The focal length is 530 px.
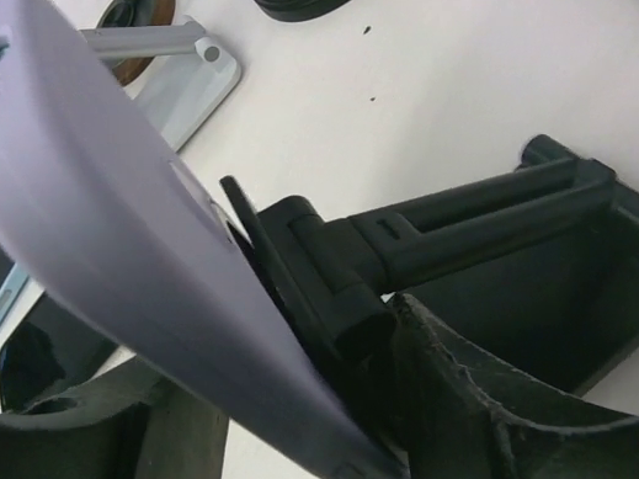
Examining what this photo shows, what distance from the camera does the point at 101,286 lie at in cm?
6.1

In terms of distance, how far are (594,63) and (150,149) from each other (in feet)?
0.569

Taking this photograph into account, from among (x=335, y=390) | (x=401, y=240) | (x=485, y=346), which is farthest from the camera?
(x=485, y=346)

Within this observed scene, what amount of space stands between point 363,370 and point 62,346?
0.270 meters

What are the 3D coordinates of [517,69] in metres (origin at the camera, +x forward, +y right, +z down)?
(0.210, 0.078, -0.067)

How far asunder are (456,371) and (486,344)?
0.314 ft

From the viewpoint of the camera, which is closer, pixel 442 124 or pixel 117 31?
pixel 442 124

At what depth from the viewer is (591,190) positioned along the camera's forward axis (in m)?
0.152

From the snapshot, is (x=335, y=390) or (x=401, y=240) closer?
(x=335, y=390)

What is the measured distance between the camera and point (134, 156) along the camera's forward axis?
0.249ft

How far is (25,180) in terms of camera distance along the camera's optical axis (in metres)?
0.057

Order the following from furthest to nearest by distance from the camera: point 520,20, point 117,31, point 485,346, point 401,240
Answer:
point 117,31
point 520,20
point 485,346
point 401,240

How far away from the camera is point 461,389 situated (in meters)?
0.079

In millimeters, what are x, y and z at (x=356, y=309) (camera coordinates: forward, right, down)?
(101, 7, 13)

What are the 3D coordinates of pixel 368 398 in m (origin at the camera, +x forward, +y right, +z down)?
(0.102, 0.009, 0.031)

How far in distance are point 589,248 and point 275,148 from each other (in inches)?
6.33

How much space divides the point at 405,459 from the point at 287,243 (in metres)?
0.051

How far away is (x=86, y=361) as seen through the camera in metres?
0.298

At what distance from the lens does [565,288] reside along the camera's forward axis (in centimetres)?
16.7

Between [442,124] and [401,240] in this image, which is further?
[442,124]

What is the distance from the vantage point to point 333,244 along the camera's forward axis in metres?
0.117

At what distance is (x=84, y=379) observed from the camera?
302mm

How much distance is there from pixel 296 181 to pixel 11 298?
25.1 centimetres
